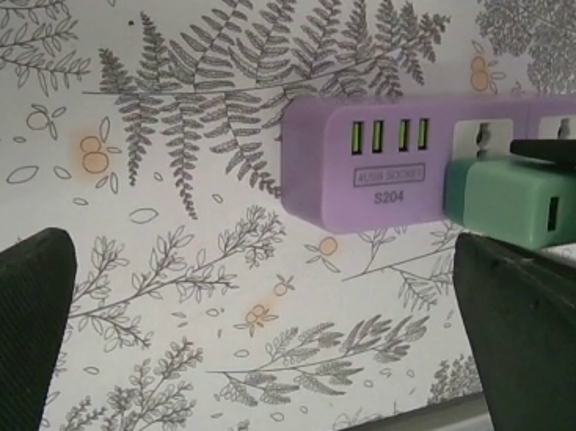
State whether the gripper appears to the left or right of the plug at (528, 206) in the photo. Answer: Left
Based on this photo, does the strip at (390, 165) appear right of the end effector? Write 1 for yes and 0 for no. Answer: 1
